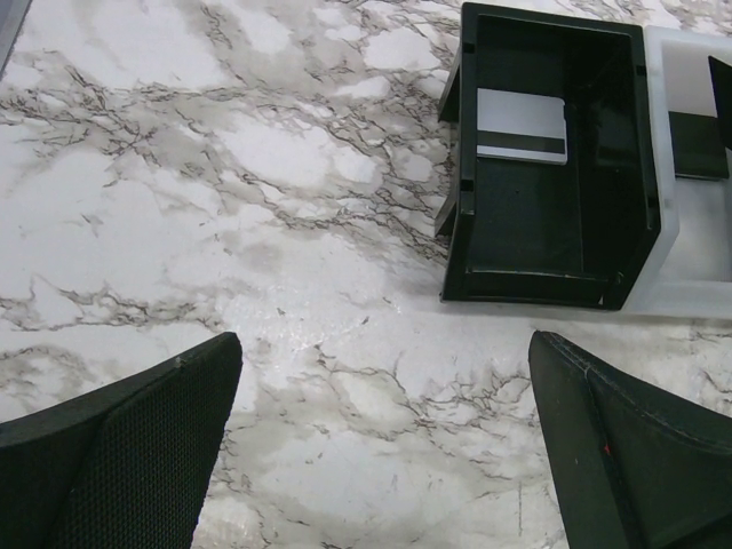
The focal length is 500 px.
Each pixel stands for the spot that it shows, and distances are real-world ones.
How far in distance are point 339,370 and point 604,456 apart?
0.794 ft

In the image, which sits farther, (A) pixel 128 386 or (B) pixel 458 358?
(B) pixel 458 358

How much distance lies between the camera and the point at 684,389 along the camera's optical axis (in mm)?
329

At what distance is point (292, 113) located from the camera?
365 mm

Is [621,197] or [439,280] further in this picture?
[439,280]

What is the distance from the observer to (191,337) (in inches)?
12.80

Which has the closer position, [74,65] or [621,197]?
[621,197]

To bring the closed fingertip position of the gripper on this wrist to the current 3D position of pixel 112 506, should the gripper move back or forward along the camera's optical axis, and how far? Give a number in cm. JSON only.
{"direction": "back", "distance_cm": 6.2}

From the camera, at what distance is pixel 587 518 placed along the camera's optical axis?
10.0cm

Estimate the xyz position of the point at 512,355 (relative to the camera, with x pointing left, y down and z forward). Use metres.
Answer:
(-0.101, 0.055, 0.331)

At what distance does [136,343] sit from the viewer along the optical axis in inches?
12.72

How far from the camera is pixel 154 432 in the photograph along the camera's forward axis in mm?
100

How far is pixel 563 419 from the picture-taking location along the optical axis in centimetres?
11.5

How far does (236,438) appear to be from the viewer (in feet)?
1.023

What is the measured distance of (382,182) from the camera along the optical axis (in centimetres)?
35.6

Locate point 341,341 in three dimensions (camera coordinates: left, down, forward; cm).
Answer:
(1.5, 4.4, 32.8)

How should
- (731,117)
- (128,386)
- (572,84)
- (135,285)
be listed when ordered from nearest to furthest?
(128,386) → (731,117) → (135,285) → (572,84)

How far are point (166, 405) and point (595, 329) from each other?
30.9cm

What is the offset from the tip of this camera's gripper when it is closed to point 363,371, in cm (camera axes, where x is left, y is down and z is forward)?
(0.7, 4.3, 17.5)

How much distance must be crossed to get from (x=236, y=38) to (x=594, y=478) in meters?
0.383

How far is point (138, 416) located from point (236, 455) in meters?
0.234

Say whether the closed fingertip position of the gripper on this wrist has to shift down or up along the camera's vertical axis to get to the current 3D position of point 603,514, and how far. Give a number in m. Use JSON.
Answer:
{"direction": "down", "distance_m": 0.027}

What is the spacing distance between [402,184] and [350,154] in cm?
4.3

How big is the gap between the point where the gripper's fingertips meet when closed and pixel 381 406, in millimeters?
182

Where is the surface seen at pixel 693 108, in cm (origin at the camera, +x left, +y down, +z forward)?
(-25.7, -13.1, 36.6)

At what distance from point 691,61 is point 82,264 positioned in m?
0.426

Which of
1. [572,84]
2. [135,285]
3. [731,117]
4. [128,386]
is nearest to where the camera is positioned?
[128,386]
